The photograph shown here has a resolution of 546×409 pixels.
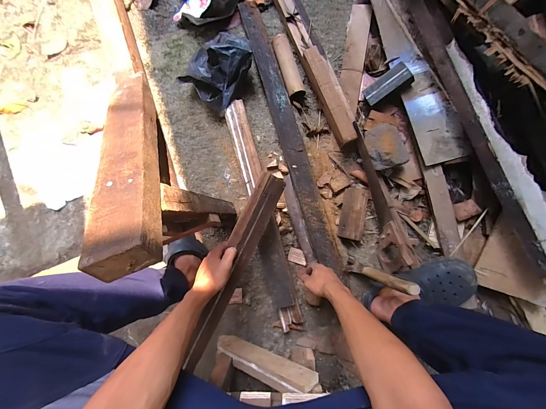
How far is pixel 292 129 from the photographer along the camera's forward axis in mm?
703

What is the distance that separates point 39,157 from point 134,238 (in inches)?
32.76

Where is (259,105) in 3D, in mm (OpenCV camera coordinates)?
(-41, -297, 756)

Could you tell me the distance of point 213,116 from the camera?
76.4 centimetres

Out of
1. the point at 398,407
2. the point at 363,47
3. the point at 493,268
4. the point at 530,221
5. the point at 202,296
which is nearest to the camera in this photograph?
the point at 398,407

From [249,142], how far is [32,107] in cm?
70.4

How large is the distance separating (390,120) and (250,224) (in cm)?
46.9

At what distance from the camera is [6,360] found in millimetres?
290

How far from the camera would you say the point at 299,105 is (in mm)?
755

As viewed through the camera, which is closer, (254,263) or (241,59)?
(241,59)

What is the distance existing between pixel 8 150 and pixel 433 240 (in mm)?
1283

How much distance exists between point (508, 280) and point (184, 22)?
116.0 cm

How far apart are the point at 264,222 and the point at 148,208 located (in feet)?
1.080

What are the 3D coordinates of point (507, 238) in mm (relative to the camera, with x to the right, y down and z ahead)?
(557, 80, 600)

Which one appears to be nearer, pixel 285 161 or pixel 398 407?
pixel 398 407

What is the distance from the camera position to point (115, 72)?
17.64 inches

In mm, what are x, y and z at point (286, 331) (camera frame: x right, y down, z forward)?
(36, 349, 692)

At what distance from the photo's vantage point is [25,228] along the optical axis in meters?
0.768

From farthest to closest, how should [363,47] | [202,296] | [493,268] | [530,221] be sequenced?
[363,47] > [493,268] > [530,221] > [202,296]

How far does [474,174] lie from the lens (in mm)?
640

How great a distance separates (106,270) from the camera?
0.757 feet

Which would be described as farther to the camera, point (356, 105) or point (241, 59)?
point (356, 105)

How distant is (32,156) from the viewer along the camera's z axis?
785mm
